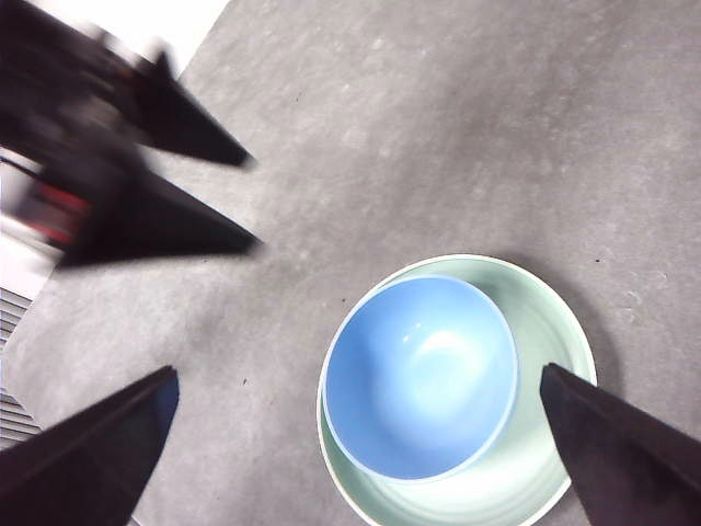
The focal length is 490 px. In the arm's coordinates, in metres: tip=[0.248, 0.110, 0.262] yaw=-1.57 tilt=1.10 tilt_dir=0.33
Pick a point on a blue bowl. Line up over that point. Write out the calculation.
Blue bowl: at (420, 393)
Where the gripper would land: (575, 521)
Gap right in the image ≈ -0.087 m
Gap up in the image ≈ 0.089 m
Image right, in the arm's axes = (cos(yaw), sin(yaw)) = (cos(-1.57), sin(-1.57)) = (0.001, -1.000)
Image up, in the arm's axes = (-sin(yaw), cos(yaw)) = (1.000, 0.001)
Move = gap right × image right + gap up × image up = -0.087 × (0.001, -1.000) + 0.089 × (1.000, 0.001) = (0.089, 0.087) m
New position = tip + move = (0.248, 0.110) + (0.089, 0.087) = (0.337, 0.197) m
Distance to move = √(0.089² + 0.087²) = 0.124 m
Lined up already (within 0.02 m)? 0.124 ≥ 0.02, so no
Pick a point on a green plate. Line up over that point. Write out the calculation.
Green plate: at (519, 479)
Where the gripper would land: (575, 521)
Gap right in the image ≈ -0.027 m
Gap up in the image ≈ 0.025 m
Image right, in the arm's axes = (cos(yaw), sin(yaw)) = (cos(-1.57), sin(-1.57)) = (0.001, -1.000)
Image up, in the arm's axes = (-sin(yaw), cos(yaw)) = (1.000, 0.001)
Move = gap right × image right + gap up × image up = -0.027 × (0.001, -1.000) + 0.025 × (1.000, 0.001) = (0.025, 0.027) m
New position = tip + move = (0.248, 0.110) + (0.025, 0.027) = (0.273, 0.137) m
Distance to move = √(0.025² + 0.027²) = 0.037 m
Lined up already (within 0.02 m)? 0.037 ≥ 0.02, so no
